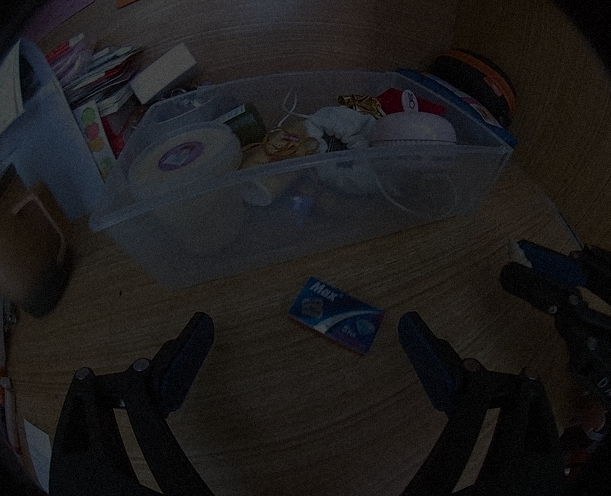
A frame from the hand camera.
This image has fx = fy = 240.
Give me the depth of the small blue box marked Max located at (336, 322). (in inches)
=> 4.7 inches
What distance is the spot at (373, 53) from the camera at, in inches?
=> 10.7 inches
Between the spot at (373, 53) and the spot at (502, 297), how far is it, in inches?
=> 14.6 inches
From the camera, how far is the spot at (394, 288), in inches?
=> 5.5 inches
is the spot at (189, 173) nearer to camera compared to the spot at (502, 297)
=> yes
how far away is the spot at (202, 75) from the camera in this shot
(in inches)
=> 9.1 inches
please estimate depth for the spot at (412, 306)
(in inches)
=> 5.2 inches
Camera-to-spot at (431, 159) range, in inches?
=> 4.2 inches
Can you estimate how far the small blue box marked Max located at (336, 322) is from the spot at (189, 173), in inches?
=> 4.2 inches
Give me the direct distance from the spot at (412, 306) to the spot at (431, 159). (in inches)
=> 3.4 inches
